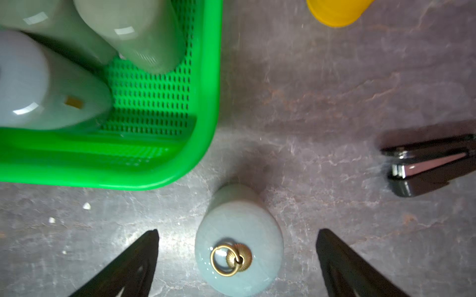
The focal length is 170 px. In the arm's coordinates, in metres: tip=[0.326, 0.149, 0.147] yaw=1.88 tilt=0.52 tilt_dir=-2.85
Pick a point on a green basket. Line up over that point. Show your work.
Green basket: at (128, 180)
Where the gripper would land: (234, 210)
Gap right in the image ≈ -0.088 m
Gap up in the image ≈ 0.025 m
Image right, in the arm's axes = (cos(yaw), sin(yaw)) = (cos(1.88), sin(1.88)) = (-0.304, 0.953)
Image up, in the arm's axes = (-sin(yaw), cos(yaw)) = (-0.953, -0.304)
Move = gap right × image right + gap up × image up = -0.088 × (-0.304, 0.953) + 0.025 × (-0.953, -0.304) = (0.003, -0.091) m
Target = tip + move = (0.326, 0.149) + (0.003, -0.091) = (0.329, 0.058) m
Length of the move = √(0.003² + (-0.091)²) = 0.091 m
Lined up before the move (within 0.02 m)? 0.091 ≥ 0.02, so no
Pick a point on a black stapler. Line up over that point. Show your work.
Black stapler: at (432, 164)
Where the gripper would land: (234, 210)
Gap right in the image ≈ 0.264 m
Gap up in the image ≈ 0.037 m
Image right, in the arm's axes = (cos(yaw), sin(yaw)) = (cos(1.88), sin(1.88)) = (-0.304, 0.953)
Image up, in the arm's axes = (-sin(yaw), cos(yaw)) = (-0.953, -0.304)
Move = gap right × image right + gap up × image up = 0.264 × (-0.304, 0.953) + 0.037 × (-0.953, -0.304) = (-0.116, 0.240) m
Target = tip + move = (0.326, 0.149) + (-0.116, 0.240) = (0.210, 0.389) m
Length of the move = √((-0.116)² + 0.240²) = 0.267 m
Lined up before the move (within 0.02 m)? 0.267 ≥ 0.02, so no
